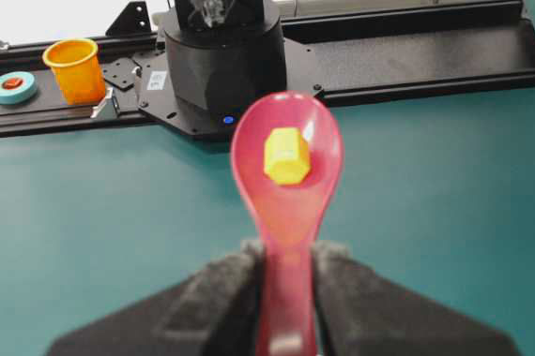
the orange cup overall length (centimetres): 7.2
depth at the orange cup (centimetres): 62.8
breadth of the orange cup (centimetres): 4.8
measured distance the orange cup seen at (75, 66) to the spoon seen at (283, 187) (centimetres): 53.2
